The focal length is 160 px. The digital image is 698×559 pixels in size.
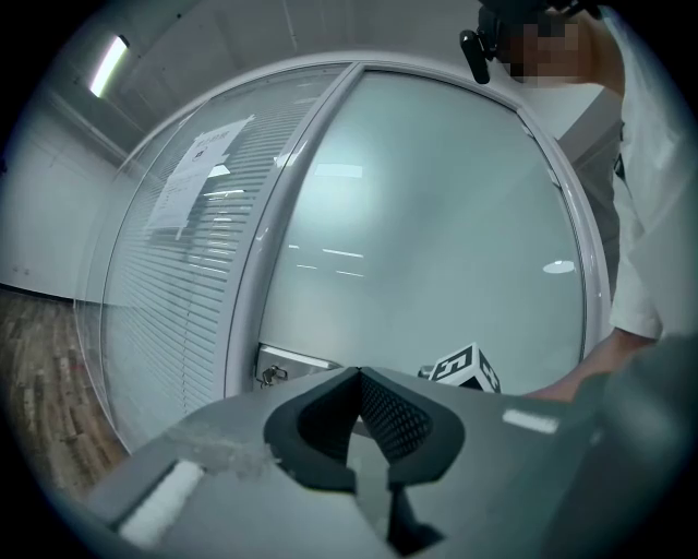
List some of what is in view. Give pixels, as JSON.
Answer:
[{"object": "handle plate", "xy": [287, 364]}, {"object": "door", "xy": [436, 240]}]

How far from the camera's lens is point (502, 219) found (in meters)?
0.68
